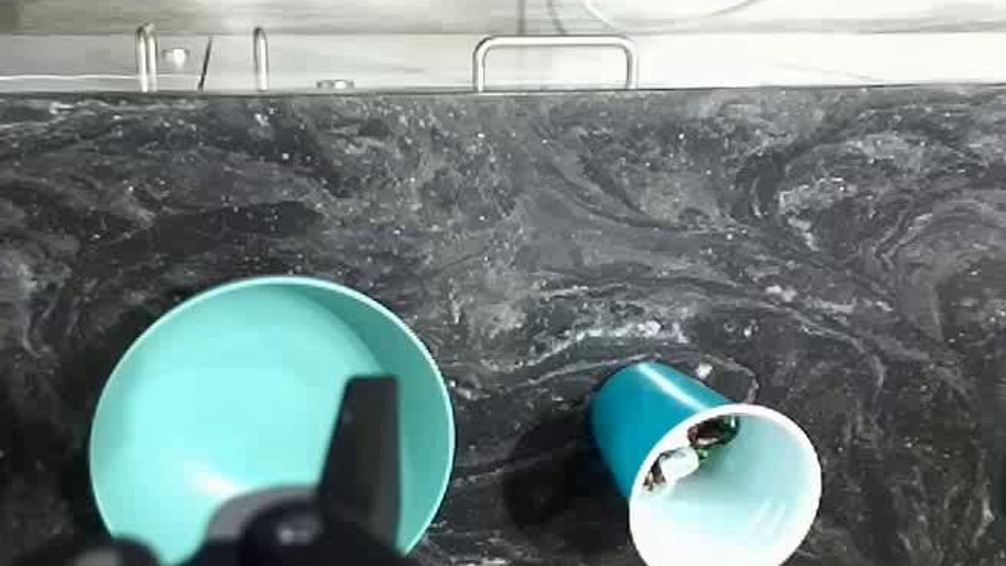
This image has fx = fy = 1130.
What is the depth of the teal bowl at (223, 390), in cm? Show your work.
Physical size: about 16.9 cm
Edges: (92, 430), (450, 406)
Size in pixels = sqrt((450 - 92)^2 + (430 - 406)^2) = 359 px
Depth = focal length * physical size / size in pixels = 1130 * 16.9 / 359 = 53.2 cm
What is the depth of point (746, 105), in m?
0.607
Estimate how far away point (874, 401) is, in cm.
68.7
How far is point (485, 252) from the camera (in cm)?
59.8
